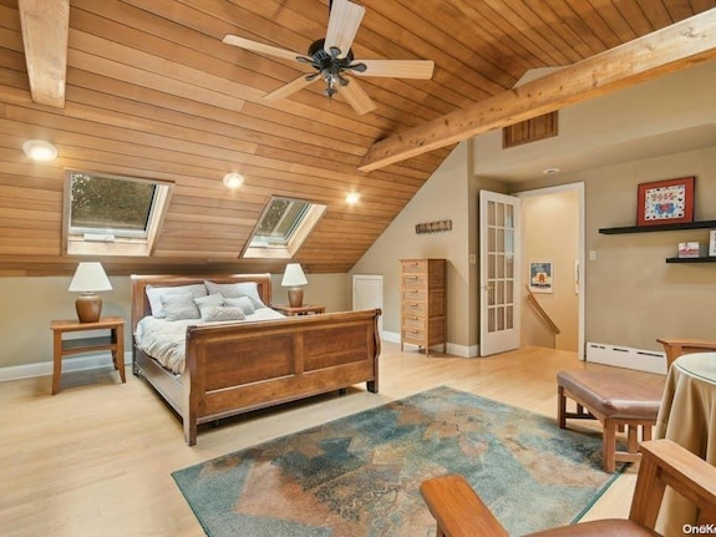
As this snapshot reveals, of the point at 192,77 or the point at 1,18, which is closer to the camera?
the point at 1,18

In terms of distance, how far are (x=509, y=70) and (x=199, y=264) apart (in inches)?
176

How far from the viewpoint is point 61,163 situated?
332cm

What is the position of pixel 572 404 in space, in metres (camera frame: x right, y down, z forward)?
(1.85, 1.17, 3.24)

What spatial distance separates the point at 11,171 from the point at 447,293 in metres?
4.65

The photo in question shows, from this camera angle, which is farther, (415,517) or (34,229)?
(34,229)

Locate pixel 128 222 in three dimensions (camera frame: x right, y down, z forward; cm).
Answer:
(-263, -53, 443)

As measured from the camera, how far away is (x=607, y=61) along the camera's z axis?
255 cm

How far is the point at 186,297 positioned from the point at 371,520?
347 centimetres

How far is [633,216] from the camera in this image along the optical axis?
168 inches

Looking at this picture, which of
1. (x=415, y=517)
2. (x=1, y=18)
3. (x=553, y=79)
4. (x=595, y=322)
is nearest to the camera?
(x=415, y=517)

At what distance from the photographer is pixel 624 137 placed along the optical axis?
3.61m

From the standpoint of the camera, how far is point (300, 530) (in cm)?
174

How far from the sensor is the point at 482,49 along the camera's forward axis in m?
3.53

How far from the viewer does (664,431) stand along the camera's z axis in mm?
1532

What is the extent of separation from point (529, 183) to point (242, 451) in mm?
4806

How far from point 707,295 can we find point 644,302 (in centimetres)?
55

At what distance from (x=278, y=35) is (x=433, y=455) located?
3.17 m

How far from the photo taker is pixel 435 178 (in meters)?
5.28

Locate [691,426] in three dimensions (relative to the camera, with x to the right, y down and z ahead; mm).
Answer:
(1236, 585, 1381)

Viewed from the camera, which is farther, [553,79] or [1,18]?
[553,79]

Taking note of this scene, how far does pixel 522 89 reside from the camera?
3.05m

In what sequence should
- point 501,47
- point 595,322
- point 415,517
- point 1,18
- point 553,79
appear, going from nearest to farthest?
point 415,517 < point 1,18 < point 553,79 < point 501,47 < point 595,322
